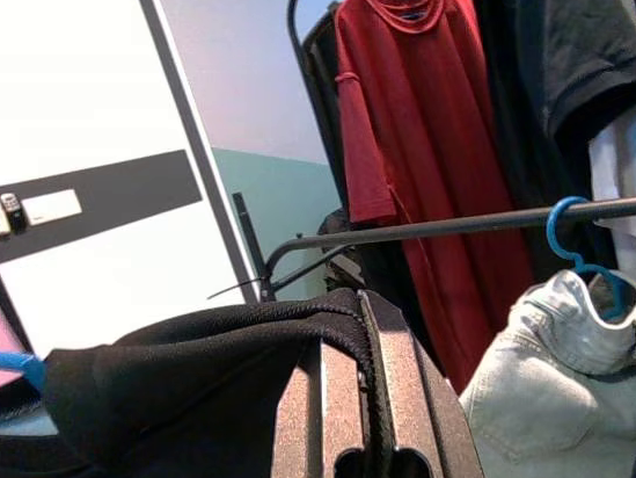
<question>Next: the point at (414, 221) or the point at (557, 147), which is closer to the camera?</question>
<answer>the point at (557, 147)</answer>
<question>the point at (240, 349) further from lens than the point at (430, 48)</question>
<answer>no</answer>
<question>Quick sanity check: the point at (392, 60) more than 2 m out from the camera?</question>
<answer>no</answer>
